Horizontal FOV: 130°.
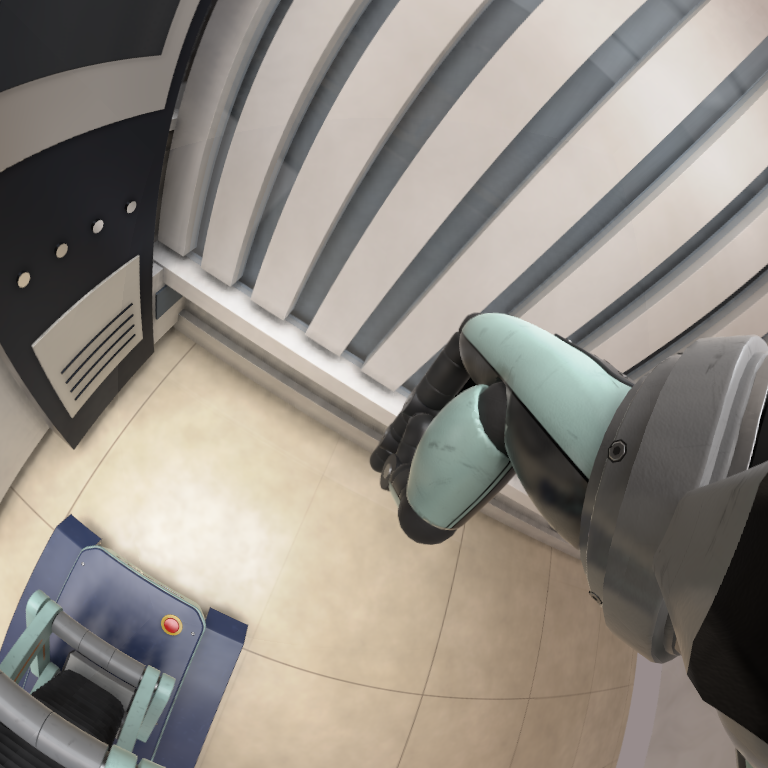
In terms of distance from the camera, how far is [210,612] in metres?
0.603

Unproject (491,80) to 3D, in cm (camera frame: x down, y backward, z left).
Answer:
(-43.5, -33.1, -15.4)

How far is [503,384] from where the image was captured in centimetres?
8.9

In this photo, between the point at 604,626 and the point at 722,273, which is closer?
the point at 722,273

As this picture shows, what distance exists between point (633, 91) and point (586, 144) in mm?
127

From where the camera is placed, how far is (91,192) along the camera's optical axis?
12.68 inches

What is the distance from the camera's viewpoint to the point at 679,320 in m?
0.478

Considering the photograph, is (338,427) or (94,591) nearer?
(94,591)

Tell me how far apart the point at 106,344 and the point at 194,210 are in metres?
0.375

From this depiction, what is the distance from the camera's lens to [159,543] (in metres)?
0.693

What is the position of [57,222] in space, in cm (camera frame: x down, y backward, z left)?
(-23.7, -28.9, 47.8)

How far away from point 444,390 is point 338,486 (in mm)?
989

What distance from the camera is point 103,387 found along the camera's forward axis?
67.5 cm

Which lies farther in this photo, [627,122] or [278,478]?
[278,478]

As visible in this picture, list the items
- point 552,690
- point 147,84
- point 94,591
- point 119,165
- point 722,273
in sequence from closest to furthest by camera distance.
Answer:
point 147,84 < point 119,165 < point 722,273 < point 94,591 < point 552,690

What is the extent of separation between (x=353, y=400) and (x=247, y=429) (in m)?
0.389

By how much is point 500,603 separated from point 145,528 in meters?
1.286

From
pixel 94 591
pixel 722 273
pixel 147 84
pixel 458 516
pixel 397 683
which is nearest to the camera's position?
pixel 458 516

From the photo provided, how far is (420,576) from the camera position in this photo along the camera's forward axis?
1.030 meters

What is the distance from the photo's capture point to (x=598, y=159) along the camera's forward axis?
36.0cm

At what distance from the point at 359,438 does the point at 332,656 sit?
0.722 metres

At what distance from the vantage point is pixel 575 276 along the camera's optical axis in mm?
512

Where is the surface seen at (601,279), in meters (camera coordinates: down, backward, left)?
(-0.185, -0.496, -0.385)
